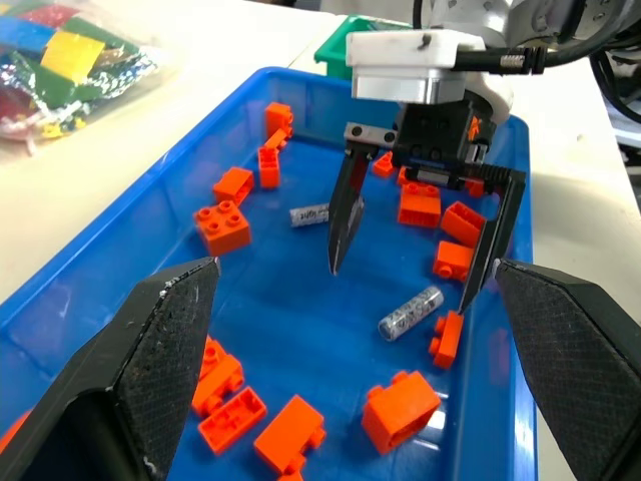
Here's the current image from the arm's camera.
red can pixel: not in the image
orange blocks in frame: YES
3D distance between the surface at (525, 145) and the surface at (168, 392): 30.8 cm
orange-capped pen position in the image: not visible
